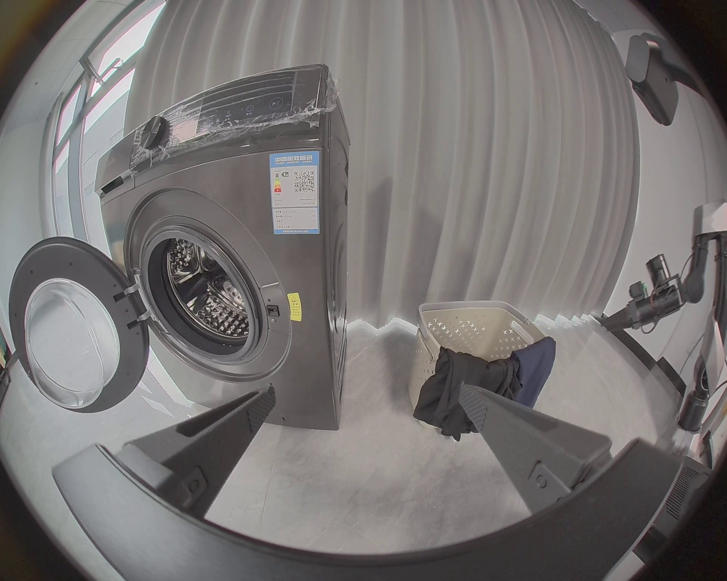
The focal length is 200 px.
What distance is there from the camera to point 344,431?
1.801 ft

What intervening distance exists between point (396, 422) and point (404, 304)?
1.978 ft

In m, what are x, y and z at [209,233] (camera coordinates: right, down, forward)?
(-0.253, -0.094, 0.269)

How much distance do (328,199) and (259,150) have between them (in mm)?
116

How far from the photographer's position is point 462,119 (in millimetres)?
561

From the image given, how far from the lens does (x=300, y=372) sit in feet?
1.29

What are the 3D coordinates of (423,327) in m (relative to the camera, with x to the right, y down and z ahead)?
(0.162, 0.102, 0.513)

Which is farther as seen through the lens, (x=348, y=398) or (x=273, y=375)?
(x=348, y=398)

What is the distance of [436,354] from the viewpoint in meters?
0.43

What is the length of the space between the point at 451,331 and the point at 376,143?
767 mm

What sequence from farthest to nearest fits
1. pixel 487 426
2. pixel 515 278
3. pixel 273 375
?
pixel 515 278 > pixel 273 375 > pixel 487 426

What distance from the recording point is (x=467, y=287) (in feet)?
2.93

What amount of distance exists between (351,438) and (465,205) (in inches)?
39.91

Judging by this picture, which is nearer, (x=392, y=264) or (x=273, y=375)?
(x=273, y=375)

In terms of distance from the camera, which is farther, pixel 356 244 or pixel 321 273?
pixel 356 244

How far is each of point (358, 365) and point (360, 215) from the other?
2.125 feet

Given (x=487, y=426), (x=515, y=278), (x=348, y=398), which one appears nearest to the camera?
(x=487, y=426)

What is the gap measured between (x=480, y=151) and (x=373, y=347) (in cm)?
100.6

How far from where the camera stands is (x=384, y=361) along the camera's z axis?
2.756 feet

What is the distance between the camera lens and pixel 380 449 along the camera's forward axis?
49.7cm

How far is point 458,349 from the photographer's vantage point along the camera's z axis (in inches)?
27.73

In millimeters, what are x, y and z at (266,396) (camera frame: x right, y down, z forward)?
(-52, 58, 91)

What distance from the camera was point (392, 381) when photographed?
2.430 ft
